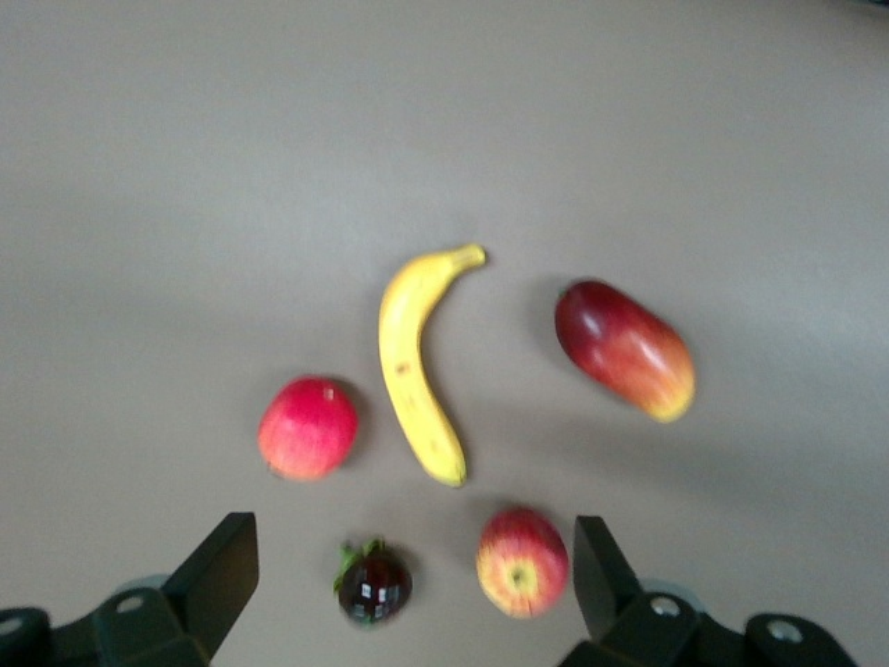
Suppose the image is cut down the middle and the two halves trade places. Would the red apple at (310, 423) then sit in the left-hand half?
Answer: no
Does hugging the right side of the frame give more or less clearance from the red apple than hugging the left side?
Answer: more
